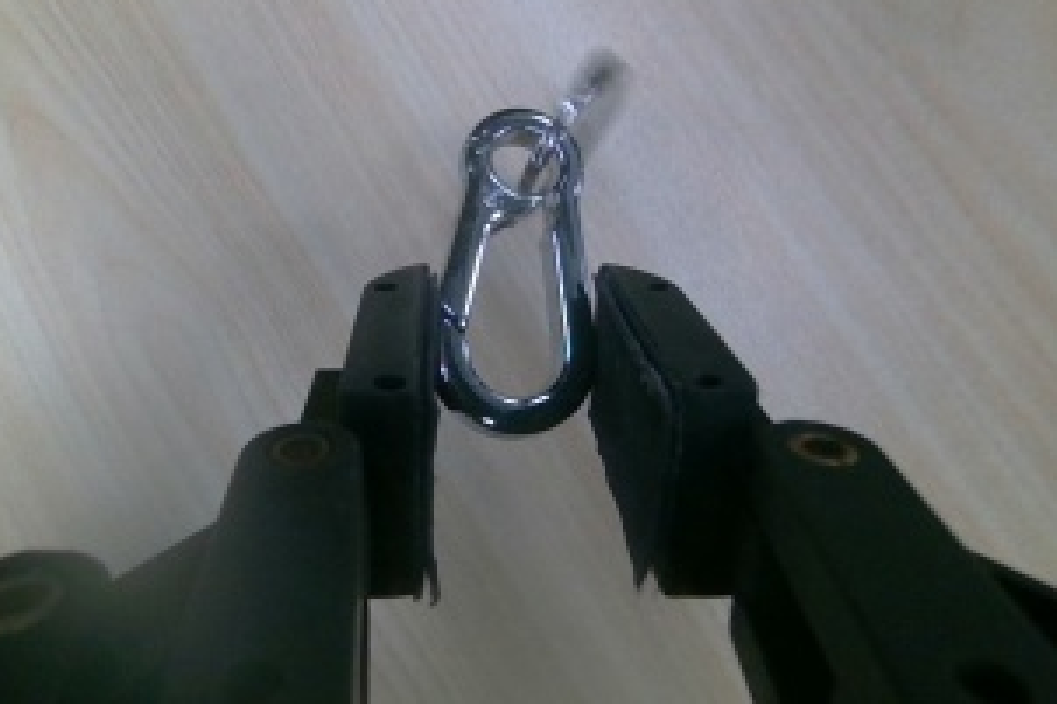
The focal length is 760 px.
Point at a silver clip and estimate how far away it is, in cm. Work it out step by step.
Position in the image: (502, 201)
Endpoints: (508, 433), (537, 112)
Span in the image = √((537 − 508)² + (433 − 112)²) = 322 px
Actual span ≈ 4.8 cm
Depth = focal length × actual span / span in the image = 760 × 4.8 / 322 = 11.3 cm
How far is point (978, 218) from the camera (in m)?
0.143
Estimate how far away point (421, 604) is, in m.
0.153
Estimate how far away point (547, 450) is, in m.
0.150
